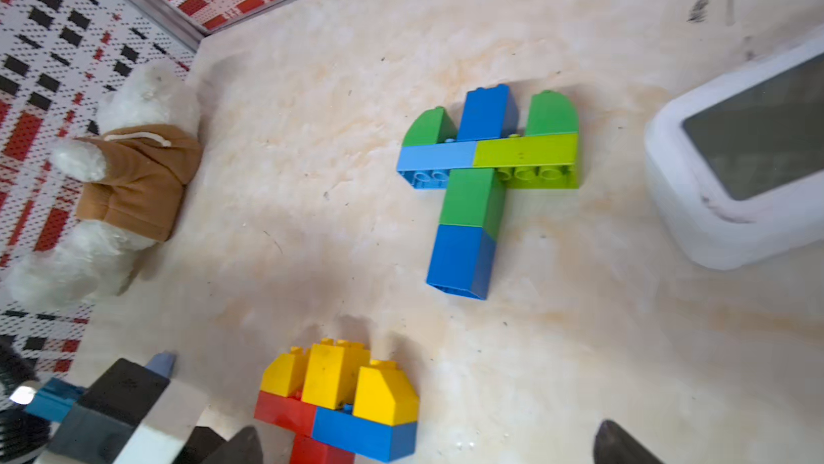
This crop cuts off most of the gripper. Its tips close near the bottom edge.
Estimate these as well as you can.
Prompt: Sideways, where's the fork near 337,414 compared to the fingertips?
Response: 5.7 cm to the left

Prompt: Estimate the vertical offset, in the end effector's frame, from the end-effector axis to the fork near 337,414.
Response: 10.1 cm down

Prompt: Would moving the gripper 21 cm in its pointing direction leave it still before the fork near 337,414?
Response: nope

